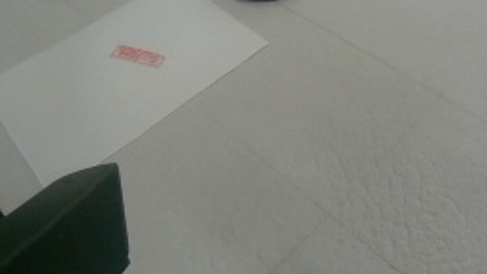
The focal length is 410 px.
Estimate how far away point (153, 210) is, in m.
0.20
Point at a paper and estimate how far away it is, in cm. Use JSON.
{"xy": [89, 93], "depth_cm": 24.1}
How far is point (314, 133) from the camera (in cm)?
21.5
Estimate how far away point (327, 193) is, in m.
0.20
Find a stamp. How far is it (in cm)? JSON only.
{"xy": [125, 53], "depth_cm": 25.7}
